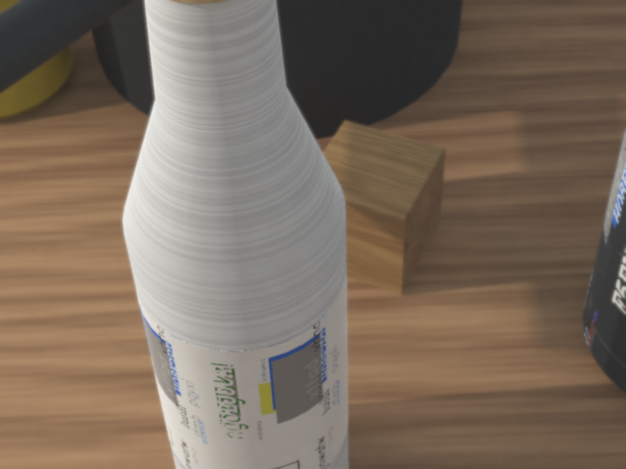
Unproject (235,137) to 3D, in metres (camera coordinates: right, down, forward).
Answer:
(-0.018, -0.023, 0.256)

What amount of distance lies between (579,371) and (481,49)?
0.680 ft

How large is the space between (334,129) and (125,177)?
10.1 cm

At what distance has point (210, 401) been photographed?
31.0 cm

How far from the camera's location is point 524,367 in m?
0.426

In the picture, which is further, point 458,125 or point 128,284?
point 458,125

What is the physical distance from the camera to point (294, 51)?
1.578 ft

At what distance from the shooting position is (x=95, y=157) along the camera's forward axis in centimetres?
51.8

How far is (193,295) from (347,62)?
0.788 ft

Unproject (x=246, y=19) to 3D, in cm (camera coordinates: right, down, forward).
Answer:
(-1.4, -4.7, 23.6)

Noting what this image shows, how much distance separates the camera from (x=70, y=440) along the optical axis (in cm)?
40.9

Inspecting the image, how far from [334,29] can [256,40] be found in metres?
0.241

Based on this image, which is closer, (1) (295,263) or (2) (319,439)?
(1) (295,263)

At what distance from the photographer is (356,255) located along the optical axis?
1.470ft

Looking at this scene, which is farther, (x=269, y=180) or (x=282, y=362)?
(x=282, y=362)

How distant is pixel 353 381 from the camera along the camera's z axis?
16.68 inches

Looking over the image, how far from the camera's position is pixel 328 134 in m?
0.521
